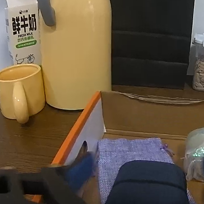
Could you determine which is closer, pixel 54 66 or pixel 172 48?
pixel 54 66

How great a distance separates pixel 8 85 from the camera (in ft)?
1.113

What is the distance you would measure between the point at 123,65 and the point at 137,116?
21.1 centimetres

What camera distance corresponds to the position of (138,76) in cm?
48.5

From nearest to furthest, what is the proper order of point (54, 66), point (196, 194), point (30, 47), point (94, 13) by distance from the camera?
point (196, 194)
point (94, 13)
point (54, 66)
point (30, 47)

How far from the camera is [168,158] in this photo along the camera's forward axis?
25.2 centimetres

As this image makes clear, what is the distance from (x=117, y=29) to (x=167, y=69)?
0.146 metres

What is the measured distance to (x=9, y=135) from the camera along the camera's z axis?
33.2 centimetres

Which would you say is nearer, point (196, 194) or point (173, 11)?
point (196, 194)

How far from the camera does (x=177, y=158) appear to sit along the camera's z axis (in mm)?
264

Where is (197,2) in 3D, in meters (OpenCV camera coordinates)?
(0.240, -0.267, 0.477)

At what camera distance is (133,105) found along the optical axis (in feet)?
0.967

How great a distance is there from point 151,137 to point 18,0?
15.89 inches

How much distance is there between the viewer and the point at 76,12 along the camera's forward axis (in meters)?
0.322

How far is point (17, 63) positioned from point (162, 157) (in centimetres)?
37.5

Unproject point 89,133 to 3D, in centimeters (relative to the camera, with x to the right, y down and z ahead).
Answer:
(-1.6, 3.7, 25.0)

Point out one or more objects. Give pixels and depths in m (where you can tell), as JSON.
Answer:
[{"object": "purple pouch", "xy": [130, 148], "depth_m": 0.275}, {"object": "navy zip case", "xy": [150, 188]}, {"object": "yellow thermos", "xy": [76, 40], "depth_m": 0.342}]

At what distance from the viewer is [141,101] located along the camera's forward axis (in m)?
0.289
